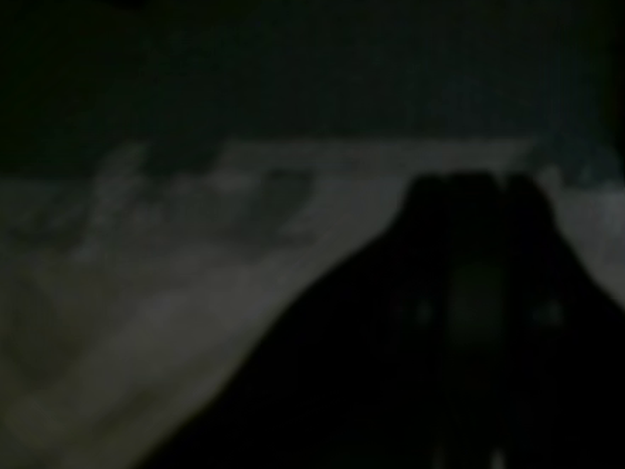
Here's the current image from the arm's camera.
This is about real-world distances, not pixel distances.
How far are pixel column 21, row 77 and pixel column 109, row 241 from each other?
0.169 m

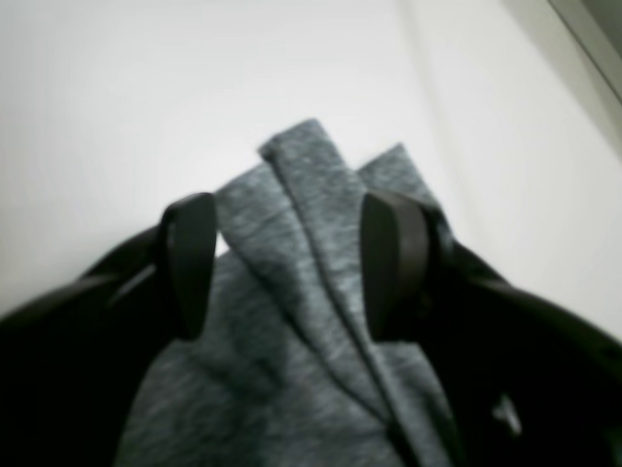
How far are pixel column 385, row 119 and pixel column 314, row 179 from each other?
0.072 m

